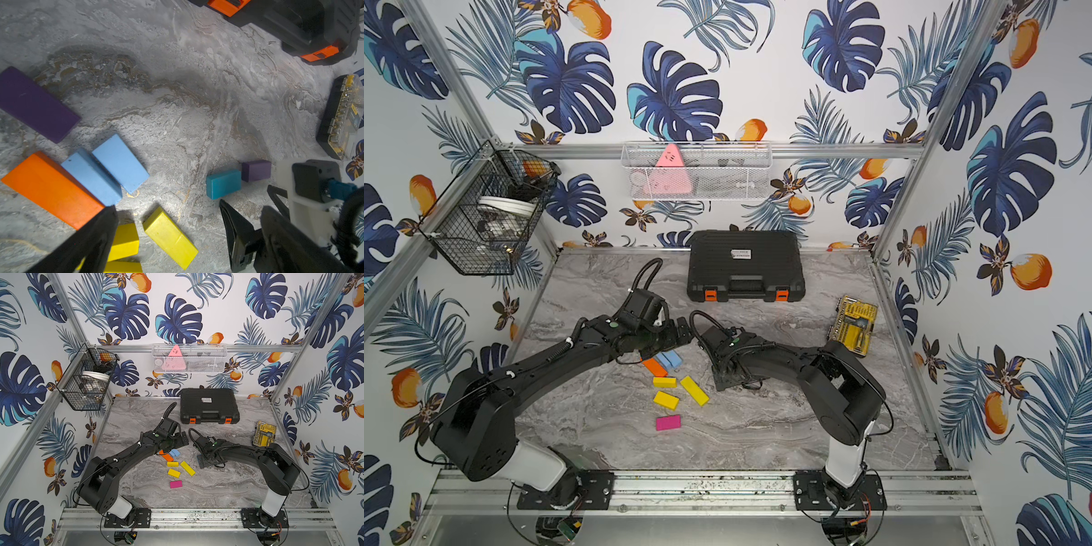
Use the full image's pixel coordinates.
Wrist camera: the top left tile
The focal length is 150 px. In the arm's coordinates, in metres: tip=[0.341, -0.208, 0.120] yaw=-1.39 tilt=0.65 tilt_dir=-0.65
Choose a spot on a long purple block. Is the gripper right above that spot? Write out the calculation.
Long purple block: at (28, 104)
Where the gripper would land: (149, 172)
Error right in the image ≈ -0.099 m
Error up in the image ≈ 0.069 m
Image right, in the arm's axes = (cos(yaw), sin(yaw)) = (cos(-1.39), sin(-1.39)) = (0.180, -0.984)
Image up, in the arm's axes = (-sin(yaw), cos(yaw)) = (0.984, 0.180)
Move = error right × image right + error up × image up = -0.099 × (0.180, -0.984) + 0.069 × (0.984, 0.180) = (0.050, 0.110) m
Goal = tip + move = (0.341, -0.208) + (0.050, 0.110) = (0.391, -0.098) m
Length of the move = √(0.050² + 0.110²) = 0.121 m
Lined up (within 0.02 m)? 0.121 ≥ 0.02, so no
